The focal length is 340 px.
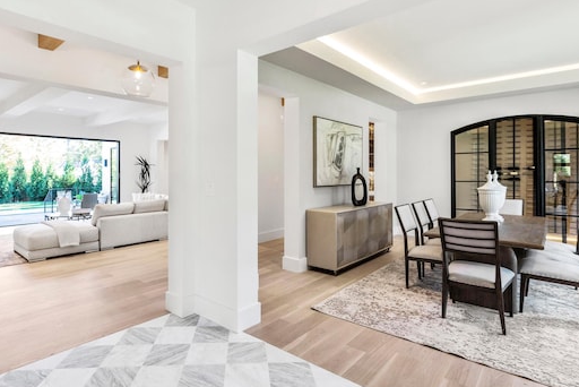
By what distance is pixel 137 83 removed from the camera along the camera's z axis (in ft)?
12.5

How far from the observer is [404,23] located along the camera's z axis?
339cm

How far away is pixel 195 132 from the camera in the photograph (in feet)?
9.67

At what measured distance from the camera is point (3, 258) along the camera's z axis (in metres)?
4.78

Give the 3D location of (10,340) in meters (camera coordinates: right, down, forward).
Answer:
(-2.11, 1.11, 2.46)

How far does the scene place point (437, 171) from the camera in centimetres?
669

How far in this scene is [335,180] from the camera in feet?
16.3

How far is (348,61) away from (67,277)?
171 inches

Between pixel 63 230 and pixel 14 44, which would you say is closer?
pixel 14 44

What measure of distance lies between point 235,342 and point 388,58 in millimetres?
3843

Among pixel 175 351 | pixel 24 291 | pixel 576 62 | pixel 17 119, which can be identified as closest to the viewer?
pixel 175 351

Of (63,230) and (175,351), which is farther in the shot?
(63,230)

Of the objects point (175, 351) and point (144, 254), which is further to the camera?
point (144, 254)

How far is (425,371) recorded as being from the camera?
7.37ft

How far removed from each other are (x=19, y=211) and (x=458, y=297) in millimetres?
10015

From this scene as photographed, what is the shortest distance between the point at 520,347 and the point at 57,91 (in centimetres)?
643

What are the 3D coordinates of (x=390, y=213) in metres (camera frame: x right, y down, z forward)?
(1.62, 0.31, 5.57)

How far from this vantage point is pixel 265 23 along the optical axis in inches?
95.3

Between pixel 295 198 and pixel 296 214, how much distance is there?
21 centimetres

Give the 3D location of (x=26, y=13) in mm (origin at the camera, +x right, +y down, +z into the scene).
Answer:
(-1575, -1080, 1901)

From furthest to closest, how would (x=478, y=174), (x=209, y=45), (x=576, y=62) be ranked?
(x=478, y=174)
(x=576, y=62)
(x=209, y=45)

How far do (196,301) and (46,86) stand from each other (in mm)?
3881

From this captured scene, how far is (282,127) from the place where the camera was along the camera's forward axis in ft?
21.2
